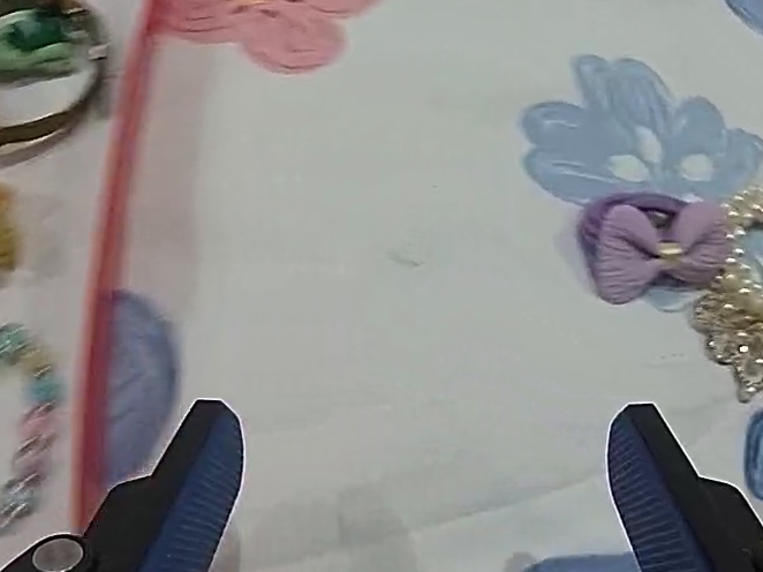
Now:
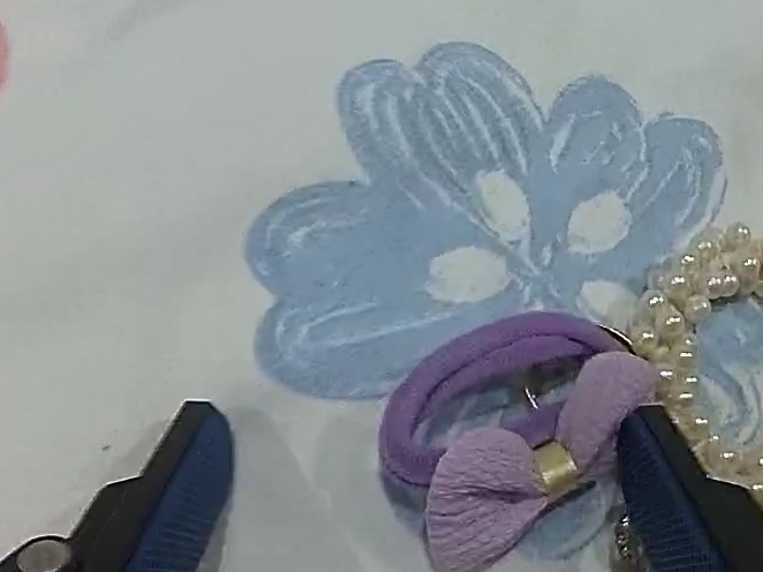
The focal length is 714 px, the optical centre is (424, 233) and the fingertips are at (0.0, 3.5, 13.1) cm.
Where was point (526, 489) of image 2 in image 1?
[654, 252]
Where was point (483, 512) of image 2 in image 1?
[630, 256]
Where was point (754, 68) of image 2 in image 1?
out of view
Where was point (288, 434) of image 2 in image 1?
[534, 206]
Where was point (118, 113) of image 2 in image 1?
[451, 36]
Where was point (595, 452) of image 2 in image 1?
[689, 247]
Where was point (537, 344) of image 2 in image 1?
[661, 201]
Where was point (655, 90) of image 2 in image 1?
[735, 114]
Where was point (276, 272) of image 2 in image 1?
[535, 135]
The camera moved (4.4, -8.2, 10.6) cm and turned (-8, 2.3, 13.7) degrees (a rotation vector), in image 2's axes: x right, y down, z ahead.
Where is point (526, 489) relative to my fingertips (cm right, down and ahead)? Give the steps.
Same point in image 1: (654, 252)
Lens distortion: small
With the camera's turn undone = (654, 252) rotated by (8, -2.3, -13.7) degrees = (611, 101)
Parallax in y = 101 - 489 = -388 px
Pixels from centre = 101 - 233 = -132 px
Depth = (focal length * move down - pixels from centre * move ahead) / parallax = (714 * (-8.2) - (-132) * 10.6) / (-388) = (-5854.8 - (-1399.2)) / (-388) = -4455.6 / (-388) = 11.5 cm
Right of the camera: about 1.7 cm
Down from the camera: about 4.3 cm
Offset = (right, down, depth) - fingertips = (1.7, 4.3, 11.5) - (0.0, 3.5, 13.1) = (1.7, 0.8, -1.6) cm
Would closing now pinch that exact spot? yes
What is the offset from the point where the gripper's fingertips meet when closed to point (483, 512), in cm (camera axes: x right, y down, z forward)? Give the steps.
Same point in image 1: (630, 256)
Lens distortion: significant, but it mostly cancels in the depth
With the camera's turn undone = (630, 256) rotated by (8, -2.3, -13.7) degrees = (589, 111)
Parallax in y = 111 - 512 = -401 px
Pixels from centre = 111 - 233 = -122 px
Depth = (focal length * move down - pixels from centre * move ahead) / parallax = (714 * (-8.2) - (-122) * 10.6) / (-401) = (-5854.8 - (-1293.2)) / (-401) = -4561.6 / (-401) = 11.4 cm
Right of the camera: about 1.0 cm
Down from the camera: about 4.7 cm
Offset = (right, down, depth) - fingertips = (1.0, 4.7, 11.4) - (0.0, 3.5, 13.1) = (1.0, 1.2, -1.7) cm
Would closing now pinch that exact spot? yes
